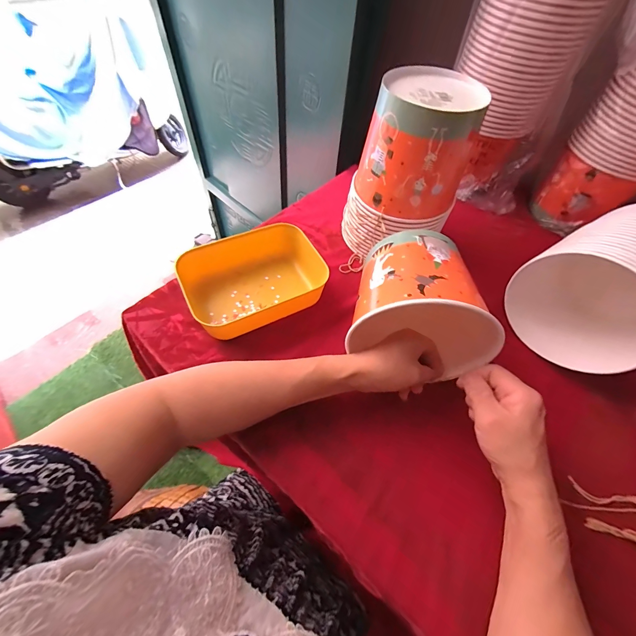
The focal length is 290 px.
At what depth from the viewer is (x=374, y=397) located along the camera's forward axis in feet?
1.247

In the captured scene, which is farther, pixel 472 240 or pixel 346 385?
pixel 472 240

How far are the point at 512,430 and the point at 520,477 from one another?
41 millimetres

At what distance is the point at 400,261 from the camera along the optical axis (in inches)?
13.08

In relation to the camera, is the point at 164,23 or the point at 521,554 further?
the point at 164,23

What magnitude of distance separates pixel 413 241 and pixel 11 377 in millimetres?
1707

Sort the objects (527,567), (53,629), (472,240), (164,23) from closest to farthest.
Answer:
(53,629)
(527,567)
(472,240)
(164,23)

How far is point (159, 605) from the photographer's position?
7.49 inches

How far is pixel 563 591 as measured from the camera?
0.741ft

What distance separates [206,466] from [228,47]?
133.6cm

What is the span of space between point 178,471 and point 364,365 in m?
0.995

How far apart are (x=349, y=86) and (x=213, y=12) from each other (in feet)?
1.941

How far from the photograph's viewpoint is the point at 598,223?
1.356ft

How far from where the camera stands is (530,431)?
10.48 inches

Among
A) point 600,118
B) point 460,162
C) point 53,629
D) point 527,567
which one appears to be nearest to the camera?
point 53,629

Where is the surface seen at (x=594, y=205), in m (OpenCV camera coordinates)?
(0.484, -0.197, 0.515)

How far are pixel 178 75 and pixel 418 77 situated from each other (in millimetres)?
927

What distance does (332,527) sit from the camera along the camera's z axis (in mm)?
302

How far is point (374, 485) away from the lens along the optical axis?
1.049 ft

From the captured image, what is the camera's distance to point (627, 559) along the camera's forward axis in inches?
12.03

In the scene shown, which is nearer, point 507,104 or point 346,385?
point 346,385

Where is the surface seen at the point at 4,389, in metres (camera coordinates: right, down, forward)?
(-1.315, 0.301, 1.231)

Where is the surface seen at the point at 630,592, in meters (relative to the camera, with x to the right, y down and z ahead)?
(0.310, 0.273, 0.291)
